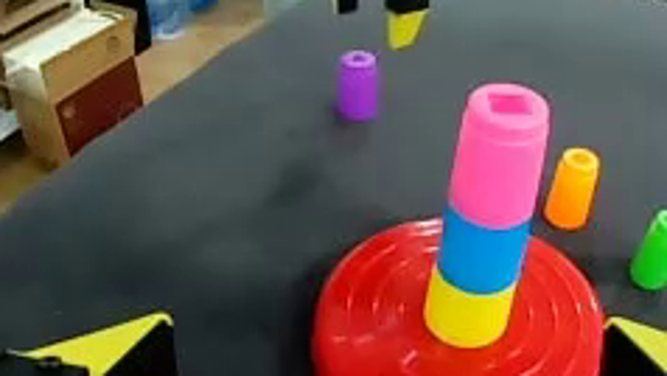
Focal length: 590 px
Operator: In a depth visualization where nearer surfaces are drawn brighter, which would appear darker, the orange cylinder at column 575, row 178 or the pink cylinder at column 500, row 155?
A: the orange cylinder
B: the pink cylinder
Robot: A
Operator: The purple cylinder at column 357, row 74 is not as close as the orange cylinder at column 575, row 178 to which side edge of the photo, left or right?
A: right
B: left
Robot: A
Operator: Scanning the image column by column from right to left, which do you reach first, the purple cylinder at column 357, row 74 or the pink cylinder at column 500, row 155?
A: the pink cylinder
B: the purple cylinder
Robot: A
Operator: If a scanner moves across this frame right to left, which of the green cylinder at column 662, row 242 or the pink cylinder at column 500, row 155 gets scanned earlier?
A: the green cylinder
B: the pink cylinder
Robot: A
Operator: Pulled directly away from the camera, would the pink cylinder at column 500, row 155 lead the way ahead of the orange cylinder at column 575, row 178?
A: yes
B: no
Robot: B
